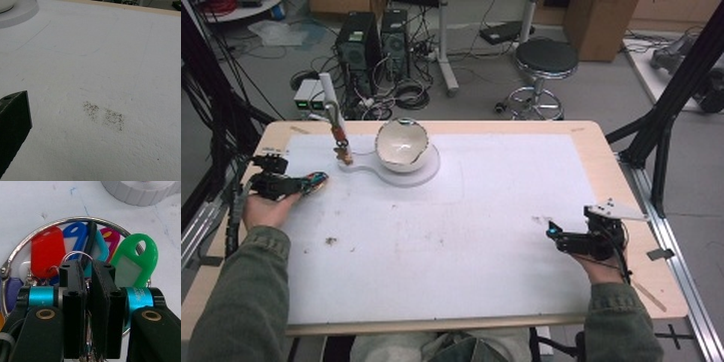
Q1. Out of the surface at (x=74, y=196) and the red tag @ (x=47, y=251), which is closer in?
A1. the red tag @ (x=47, y=251)

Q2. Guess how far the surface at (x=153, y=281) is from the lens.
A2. 15.9 centimetres

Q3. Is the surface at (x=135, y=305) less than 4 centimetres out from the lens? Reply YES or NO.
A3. NO

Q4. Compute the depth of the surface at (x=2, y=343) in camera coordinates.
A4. 6.1 centimetres

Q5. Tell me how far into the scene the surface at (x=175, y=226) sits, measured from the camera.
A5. 18.2 centimetres

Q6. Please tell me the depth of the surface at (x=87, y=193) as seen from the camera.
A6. 17.8 centimetres

